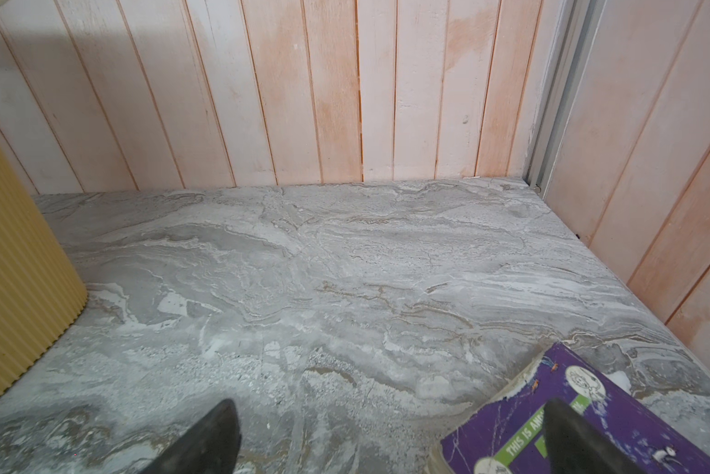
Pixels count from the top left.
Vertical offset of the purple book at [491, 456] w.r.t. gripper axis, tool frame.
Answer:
7.4 cm down
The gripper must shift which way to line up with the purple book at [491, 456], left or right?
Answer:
right
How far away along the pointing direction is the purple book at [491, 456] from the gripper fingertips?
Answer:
3.0 cm
